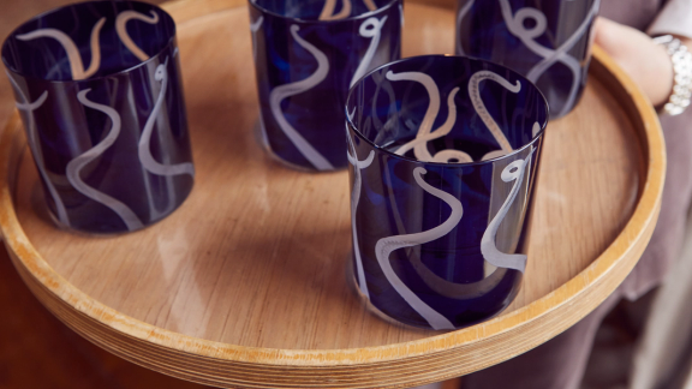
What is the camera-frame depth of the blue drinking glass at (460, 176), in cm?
33.9
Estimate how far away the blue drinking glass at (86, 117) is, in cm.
40.0
